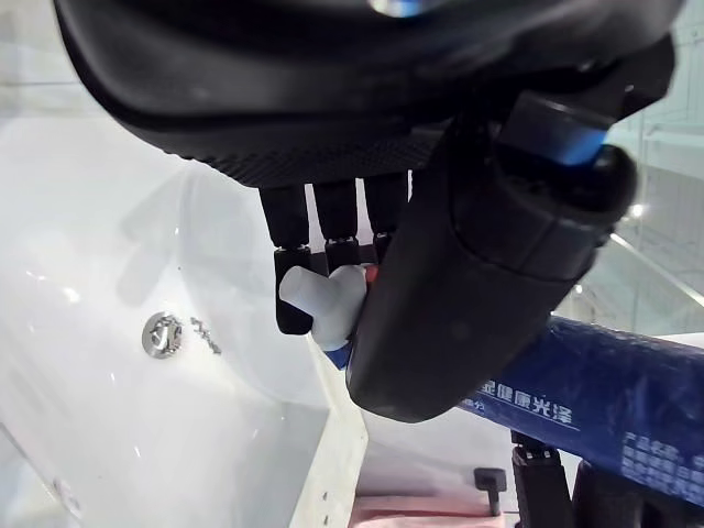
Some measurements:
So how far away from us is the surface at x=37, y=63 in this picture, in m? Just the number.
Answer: 0.198
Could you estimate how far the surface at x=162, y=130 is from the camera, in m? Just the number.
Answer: 0.059
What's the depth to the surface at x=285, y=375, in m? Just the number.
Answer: 0.453
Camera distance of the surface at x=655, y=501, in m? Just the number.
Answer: 0.091
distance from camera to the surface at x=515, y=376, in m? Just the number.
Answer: 0.096
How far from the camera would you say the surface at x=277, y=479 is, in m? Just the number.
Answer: 0.399
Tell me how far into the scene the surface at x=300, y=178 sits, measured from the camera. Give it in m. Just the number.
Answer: 0.091
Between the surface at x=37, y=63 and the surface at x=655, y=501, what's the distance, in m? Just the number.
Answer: 0.354
